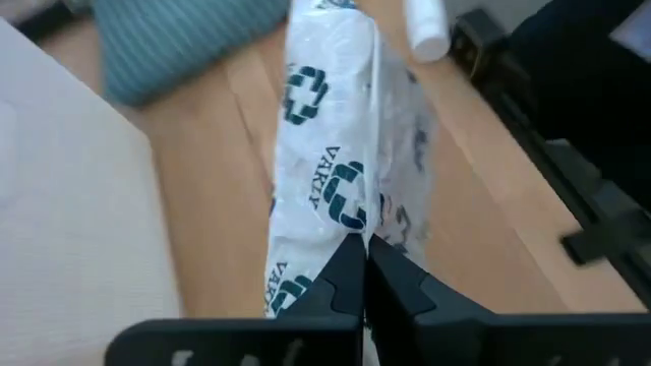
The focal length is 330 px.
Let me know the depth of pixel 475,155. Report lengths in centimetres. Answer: ~30.0 centimetres
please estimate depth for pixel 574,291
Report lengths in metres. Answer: ~0.247 metres
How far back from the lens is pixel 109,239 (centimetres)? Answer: ~26.6 centimetres
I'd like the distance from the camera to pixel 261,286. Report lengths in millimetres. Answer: ~308 millimetres
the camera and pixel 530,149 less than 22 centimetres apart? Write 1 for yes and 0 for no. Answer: 0
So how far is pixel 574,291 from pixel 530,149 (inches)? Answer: ~4.7 inches
